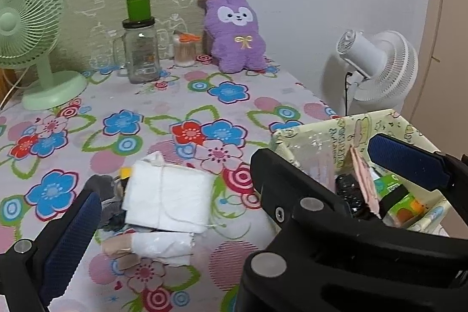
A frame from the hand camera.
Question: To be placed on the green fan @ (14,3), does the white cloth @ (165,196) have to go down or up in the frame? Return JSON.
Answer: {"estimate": "up"}

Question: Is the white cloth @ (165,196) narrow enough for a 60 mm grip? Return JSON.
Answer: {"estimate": false}

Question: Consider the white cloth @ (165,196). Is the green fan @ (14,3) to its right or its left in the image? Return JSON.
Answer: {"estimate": "left"}

